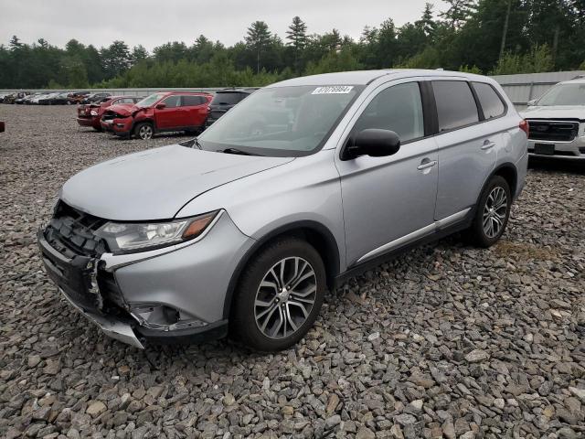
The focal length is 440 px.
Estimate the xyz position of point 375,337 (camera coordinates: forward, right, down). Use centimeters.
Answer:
(313, 59, 83)

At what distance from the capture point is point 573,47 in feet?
164

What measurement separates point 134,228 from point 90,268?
33 centimetres

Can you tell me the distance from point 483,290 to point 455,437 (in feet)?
5.87

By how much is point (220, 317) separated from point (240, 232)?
0.51 meters

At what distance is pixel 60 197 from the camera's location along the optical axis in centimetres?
300

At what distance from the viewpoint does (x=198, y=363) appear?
286cm

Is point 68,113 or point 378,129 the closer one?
point 378,129

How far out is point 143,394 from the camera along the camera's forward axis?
259 centimetres

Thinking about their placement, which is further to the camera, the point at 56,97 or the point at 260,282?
the point at 56,97

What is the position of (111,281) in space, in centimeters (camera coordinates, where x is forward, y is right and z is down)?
(241, -98, 34)

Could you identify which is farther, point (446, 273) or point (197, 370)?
point (446, 273)

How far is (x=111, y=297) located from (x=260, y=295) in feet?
2.84

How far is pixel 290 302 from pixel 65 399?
56.5 inches

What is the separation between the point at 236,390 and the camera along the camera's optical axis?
2.62 meters

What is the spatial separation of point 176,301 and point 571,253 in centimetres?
407

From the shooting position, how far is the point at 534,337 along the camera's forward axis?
3104 millimetres

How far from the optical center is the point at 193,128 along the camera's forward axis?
16125mm

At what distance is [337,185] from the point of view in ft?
9.68

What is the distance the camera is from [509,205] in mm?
4727

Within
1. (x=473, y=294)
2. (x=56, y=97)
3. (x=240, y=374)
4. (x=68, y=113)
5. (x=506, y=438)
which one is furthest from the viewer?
(x=56, y=97)

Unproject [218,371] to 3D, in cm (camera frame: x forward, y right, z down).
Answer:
(278, -46, 96)

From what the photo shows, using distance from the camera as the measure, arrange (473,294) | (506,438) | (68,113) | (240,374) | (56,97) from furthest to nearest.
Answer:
(56,97) → (68,113) → (473,294) → (240,374) → (506,438)
